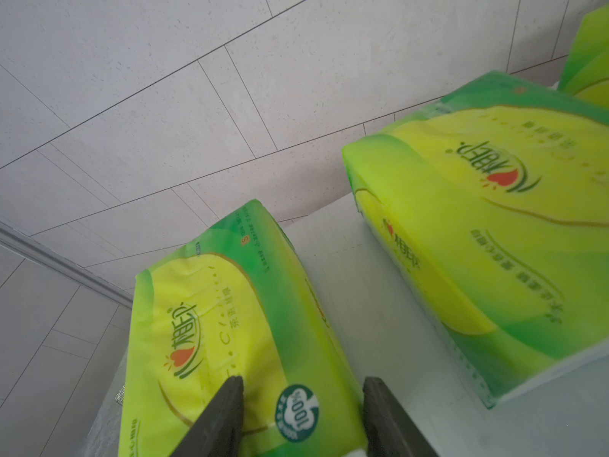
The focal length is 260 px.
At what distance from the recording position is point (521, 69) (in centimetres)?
27.9

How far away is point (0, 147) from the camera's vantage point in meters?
0.413

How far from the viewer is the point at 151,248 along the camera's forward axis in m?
0.601

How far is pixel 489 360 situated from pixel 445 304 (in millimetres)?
23

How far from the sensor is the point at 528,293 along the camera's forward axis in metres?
0.078

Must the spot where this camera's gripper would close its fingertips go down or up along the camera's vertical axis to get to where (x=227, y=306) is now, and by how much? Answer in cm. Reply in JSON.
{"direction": "up", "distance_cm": 2.1}

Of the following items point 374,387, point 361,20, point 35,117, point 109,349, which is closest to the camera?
point 374,387

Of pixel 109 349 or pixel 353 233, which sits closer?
pixel 353 233

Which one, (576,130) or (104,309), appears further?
(104,309)

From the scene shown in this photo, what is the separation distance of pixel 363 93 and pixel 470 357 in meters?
0.284

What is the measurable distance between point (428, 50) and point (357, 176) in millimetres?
210

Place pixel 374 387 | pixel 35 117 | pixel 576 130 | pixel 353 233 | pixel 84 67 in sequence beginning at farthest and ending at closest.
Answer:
pixel 35 117 → pixel 84 67 → pixel 353 233 → pixel 576 130 → pixel 374 387

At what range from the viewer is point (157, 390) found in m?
0.105

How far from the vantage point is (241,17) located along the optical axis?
0.263m

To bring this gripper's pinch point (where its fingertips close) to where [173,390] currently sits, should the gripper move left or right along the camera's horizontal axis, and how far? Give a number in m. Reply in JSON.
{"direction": "left", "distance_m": 0.054}

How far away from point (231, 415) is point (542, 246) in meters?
0.111

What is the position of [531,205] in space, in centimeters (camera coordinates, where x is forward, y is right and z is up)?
(9.4, 8.2, 0.8)

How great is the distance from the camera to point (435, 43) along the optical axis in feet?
0.880

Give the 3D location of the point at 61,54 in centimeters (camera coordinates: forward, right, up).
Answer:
(30.2, -27.9, 18.6)

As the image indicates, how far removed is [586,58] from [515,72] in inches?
6.04

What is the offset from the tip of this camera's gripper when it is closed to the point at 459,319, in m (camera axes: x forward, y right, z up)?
(0.004, 0.059, 0.023)

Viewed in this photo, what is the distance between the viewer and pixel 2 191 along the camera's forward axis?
49.4 centimetres

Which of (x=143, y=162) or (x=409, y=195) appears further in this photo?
(x=143, y=162)

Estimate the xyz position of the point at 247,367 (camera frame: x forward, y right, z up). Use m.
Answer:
(0.096, -0.022, -0.050)

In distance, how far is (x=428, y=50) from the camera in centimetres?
27.2

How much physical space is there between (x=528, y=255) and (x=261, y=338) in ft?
0.326

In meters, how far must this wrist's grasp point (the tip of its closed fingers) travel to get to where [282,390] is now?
0.011
